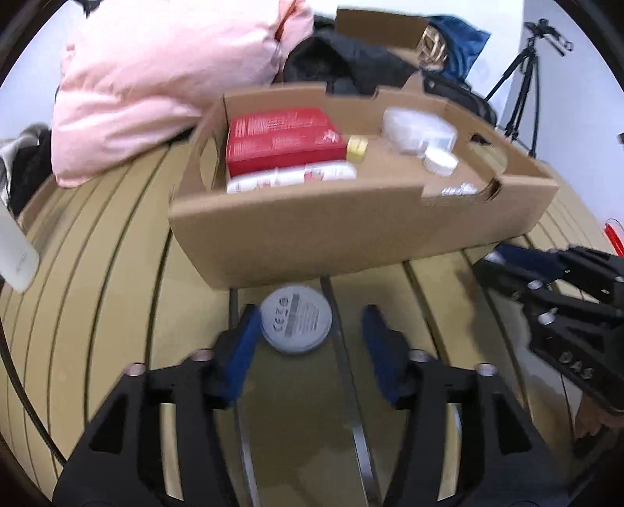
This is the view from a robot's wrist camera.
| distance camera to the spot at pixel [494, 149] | 32.1 cm. |
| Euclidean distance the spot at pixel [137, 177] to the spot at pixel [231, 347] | 26.6 cm. |
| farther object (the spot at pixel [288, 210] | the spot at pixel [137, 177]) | The spot at pixel [137, 177]. |
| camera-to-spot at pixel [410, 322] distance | 12.8 cm. |
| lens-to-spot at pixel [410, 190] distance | 10.2 cm. |
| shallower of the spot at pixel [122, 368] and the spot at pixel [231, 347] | The spot at pixel [231, 347]. |
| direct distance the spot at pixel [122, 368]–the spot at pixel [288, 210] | 13.8 cm. |
